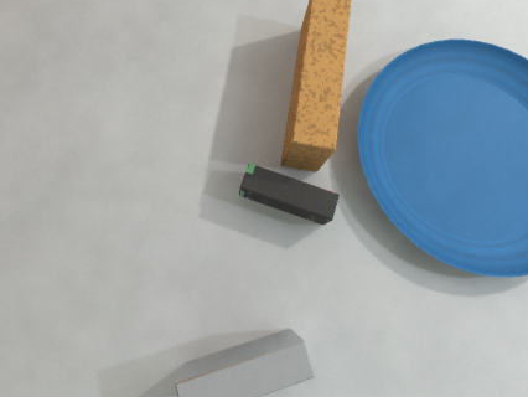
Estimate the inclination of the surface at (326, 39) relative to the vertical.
Approximately 90 degrees

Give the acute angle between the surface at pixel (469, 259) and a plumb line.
Approximately 60 degrees

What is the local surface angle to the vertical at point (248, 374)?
Approximately 90 degrees

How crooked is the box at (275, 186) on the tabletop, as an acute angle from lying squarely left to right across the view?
Approximately 18 degrees

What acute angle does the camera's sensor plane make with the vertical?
Approximately 77 degrees

